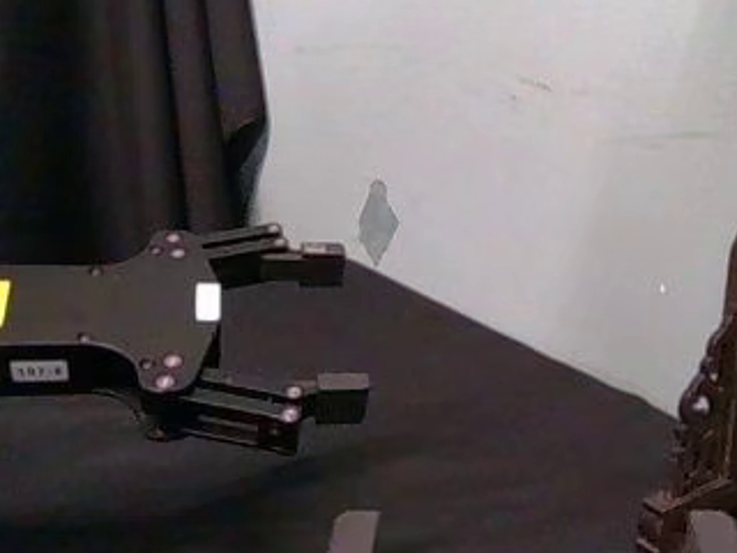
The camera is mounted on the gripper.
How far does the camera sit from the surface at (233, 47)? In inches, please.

37.2 inches or so.

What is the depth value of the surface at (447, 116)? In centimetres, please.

Around 68.1 centimetres.

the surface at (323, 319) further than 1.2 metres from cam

nope

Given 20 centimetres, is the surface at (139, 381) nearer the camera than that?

nope

